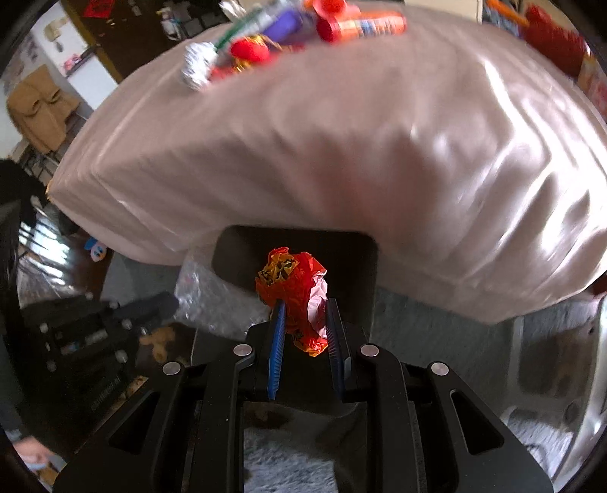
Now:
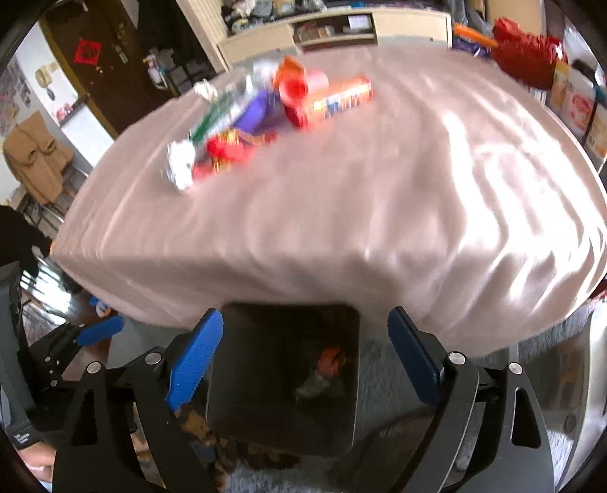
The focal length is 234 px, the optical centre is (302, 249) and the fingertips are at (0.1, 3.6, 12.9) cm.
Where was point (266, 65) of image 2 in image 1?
out of view
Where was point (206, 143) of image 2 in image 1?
[229, 47]
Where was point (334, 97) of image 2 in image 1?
[368, 21]
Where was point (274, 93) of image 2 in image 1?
[306, 12]
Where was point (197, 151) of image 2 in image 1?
[218, 56]
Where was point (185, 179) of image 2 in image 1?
[202, 76]
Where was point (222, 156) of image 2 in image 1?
[245, 57]
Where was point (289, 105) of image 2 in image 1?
[323, 19]
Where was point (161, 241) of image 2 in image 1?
[166, 135]
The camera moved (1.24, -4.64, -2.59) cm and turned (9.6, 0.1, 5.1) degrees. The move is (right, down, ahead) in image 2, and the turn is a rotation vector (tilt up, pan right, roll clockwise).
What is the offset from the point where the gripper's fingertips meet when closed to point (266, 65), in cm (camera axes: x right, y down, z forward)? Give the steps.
Same point in image 1: out of view, so can't triangulate
Depth ≈ 20.4 cm
Right of the camera ≈ -4.1 cm
Down from the camera ≈ -21.2 cm
Offset = (right, down, depth) - fingertips = (-4.1, -21.2, 20.4) - (0.1, 3.6, 12.9) = (-4.2, -24.8, 7.5) cm
Would the fingertips close on that exact spot? no
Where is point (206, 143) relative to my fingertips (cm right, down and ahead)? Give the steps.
Same point in image 1: (229, 47)
Lens distortion: too large to triangulate
Depth ≈ 18.9 cm
Right of the camera ≈ -9.0 cm
Down from the camera ≈ -9.9 cm
Offset = (right, down, depth) - fingertips = (-9.0, -9.9, 18.9) - (0.1, 3.6, 12.9) = (-9.1, -13.5, 6.0) cm
Would the fingertips close on that exact spot? no
